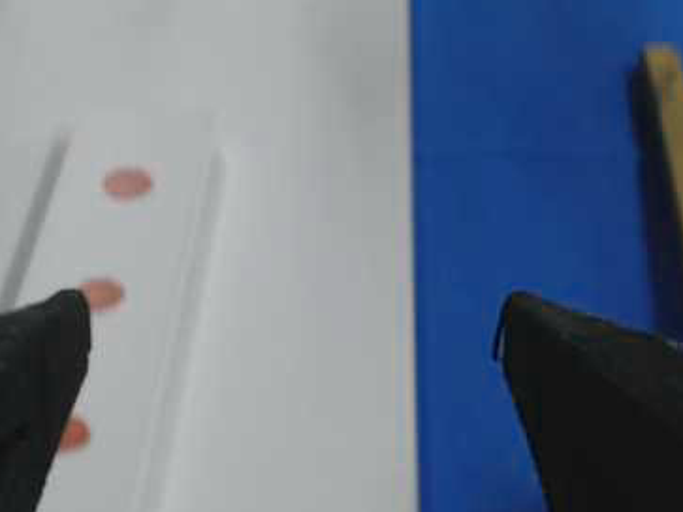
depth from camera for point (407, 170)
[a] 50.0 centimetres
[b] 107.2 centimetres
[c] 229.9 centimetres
[a] 50.0 centimetres
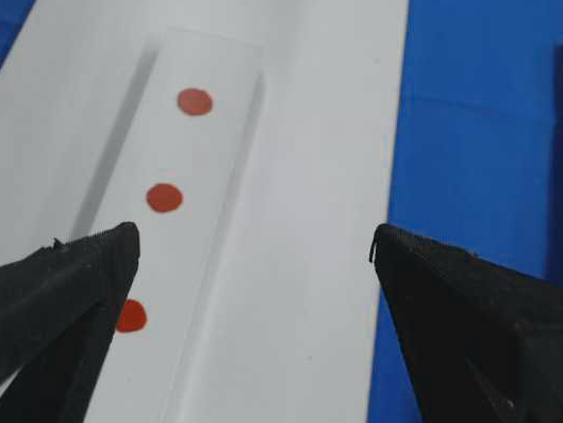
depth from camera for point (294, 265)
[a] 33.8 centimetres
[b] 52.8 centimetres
[a] 33.8 centimetres
